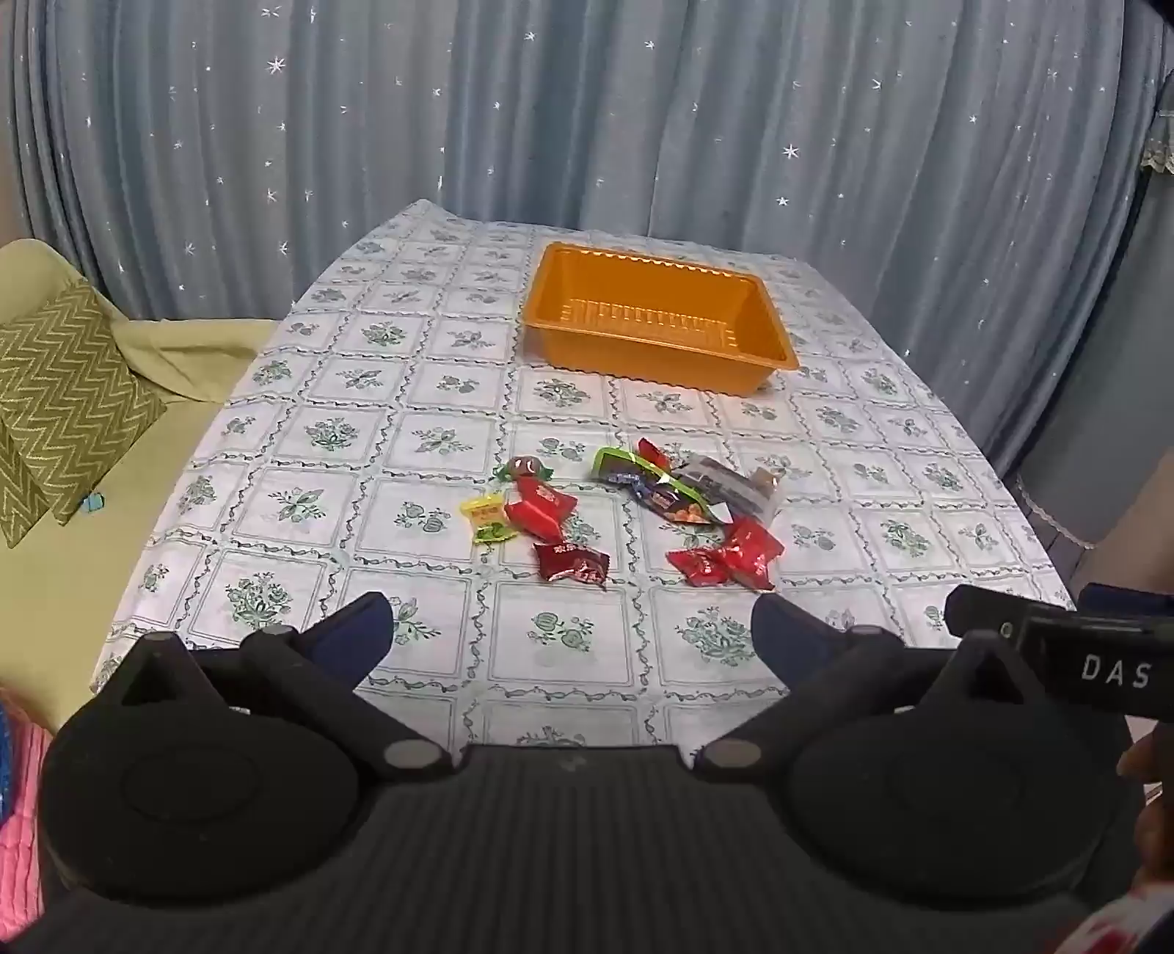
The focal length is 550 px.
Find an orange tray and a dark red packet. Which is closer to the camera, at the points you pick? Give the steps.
Orange tray: pixel (601, 310), depth ~ 66.1 cm
Dark red packet: pixel (560, 561), depth ~ 35.6 cm
Compare the depths: 35.6 < 66.1
Closer to the camera: dark red packet
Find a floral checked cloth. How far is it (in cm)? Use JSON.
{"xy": [381, 405], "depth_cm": 48.3}
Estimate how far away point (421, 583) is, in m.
0.345
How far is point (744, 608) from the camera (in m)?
0.356
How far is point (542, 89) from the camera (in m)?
0.814
